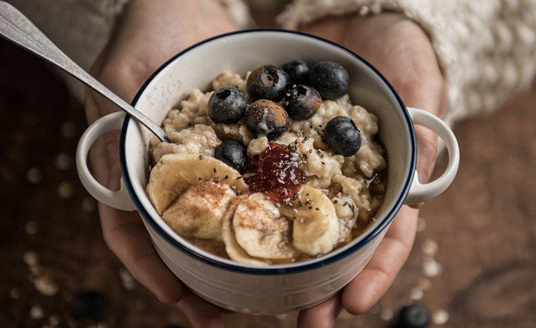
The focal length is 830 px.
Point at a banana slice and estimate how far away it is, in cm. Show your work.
Position in the image: (187, 177)
Edge pixels: (147, 184), (237, 171)
Size in the image = sqrt((237 - 147)**2 + (184 - 171)**2) = 91 px
Actual size ~ 3.5 cm
Distance from the camera = focal length * actual size / size in the image = 830 * 3.5 / 91 = 31.9 cm
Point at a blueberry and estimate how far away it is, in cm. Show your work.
Position in the image: (267, 83)
Edge pixels: (247, 88), (288, 77)
Size in the image = sqrt((288 - 247)**2 + (88 - 77)**2) = 42 px
Actual size ~ 1.7 cm
Distance from the camera = focal length * actual size / size in the image = 830 * 1.7 / 42 = 33.6 cm
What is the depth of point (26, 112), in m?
0.495
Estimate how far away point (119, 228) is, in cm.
37.4
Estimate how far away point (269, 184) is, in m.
0.323
